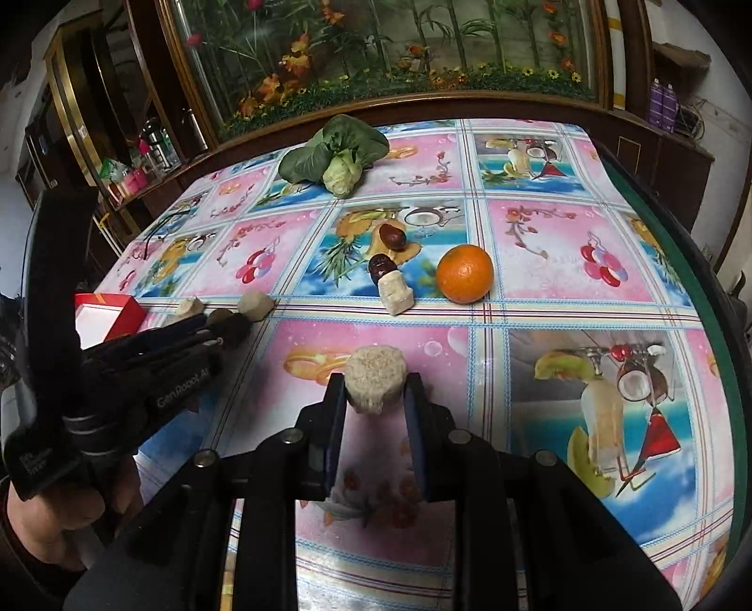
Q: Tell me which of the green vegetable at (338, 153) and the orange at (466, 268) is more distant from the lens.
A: the green vegetable
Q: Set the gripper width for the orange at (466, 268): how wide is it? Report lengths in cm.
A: roughly 3.3 centimetres
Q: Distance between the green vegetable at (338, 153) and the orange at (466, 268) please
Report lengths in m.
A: roughly 0.216 metres
